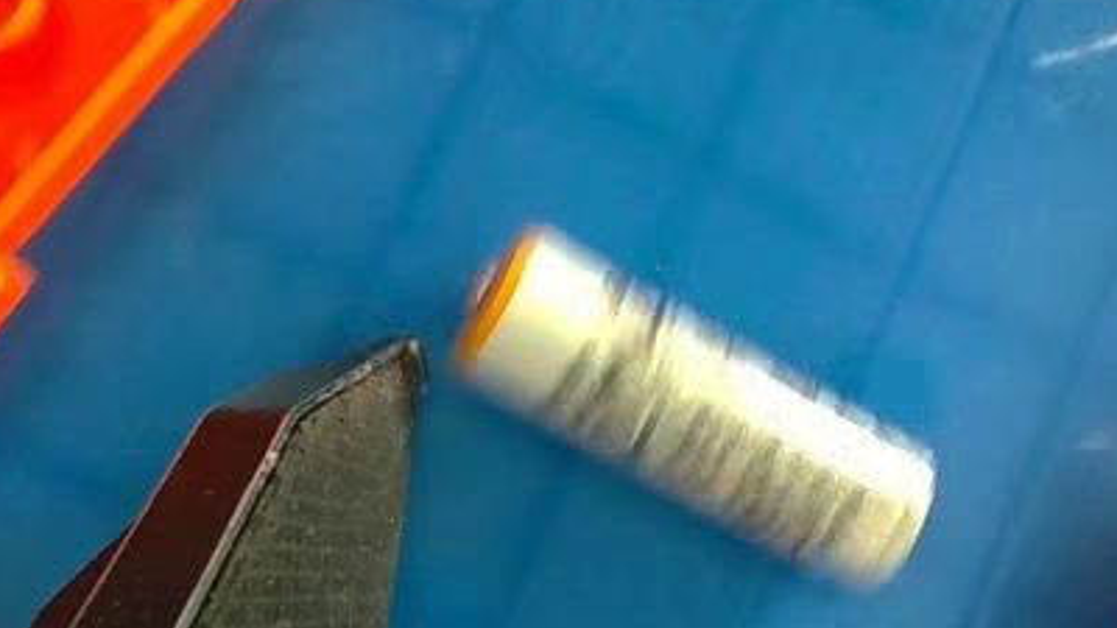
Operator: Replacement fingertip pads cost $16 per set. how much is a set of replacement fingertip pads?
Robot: $16 per set
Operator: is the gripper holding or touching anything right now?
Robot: No, the visible finger isn't gripping anything, though its tip is close to the whitish cylinder.
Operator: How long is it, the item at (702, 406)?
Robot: 52 millimetres.
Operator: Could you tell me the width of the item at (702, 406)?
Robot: 17 millimetres.
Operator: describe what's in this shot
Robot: A blurry whitish cylinder with an orange ring at one end lies on a blue surface, with a dark gripper finger beside it and a bright orange-red object in the top left corner.
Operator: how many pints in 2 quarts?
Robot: 4 pints
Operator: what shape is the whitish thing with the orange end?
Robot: It's roughly a cylinder.
